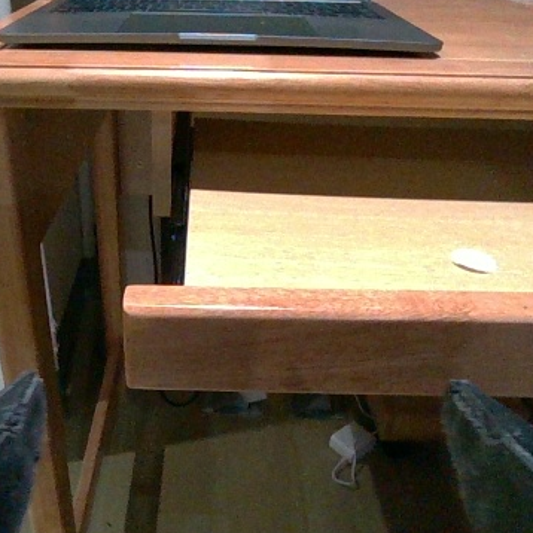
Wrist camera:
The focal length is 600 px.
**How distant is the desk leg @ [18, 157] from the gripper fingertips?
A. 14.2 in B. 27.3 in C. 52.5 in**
A.

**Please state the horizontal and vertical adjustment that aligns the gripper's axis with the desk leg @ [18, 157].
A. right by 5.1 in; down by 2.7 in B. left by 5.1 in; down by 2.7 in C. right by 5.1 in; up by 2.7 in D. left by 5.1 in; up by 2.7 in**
B.

